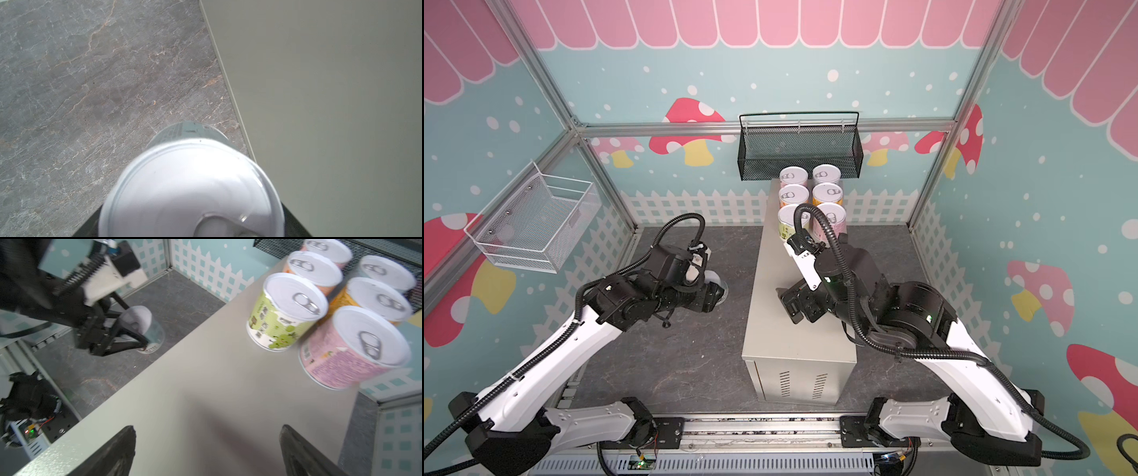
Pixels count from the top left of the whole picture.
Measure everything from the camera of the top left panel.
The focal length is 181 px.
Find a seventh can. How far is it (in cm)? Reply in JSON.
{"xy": [191, 207], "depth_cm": 7.5}
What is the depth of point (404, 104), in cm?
10.2
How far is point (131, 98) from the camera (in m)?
0.375
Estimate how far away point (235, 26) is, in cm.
28.5
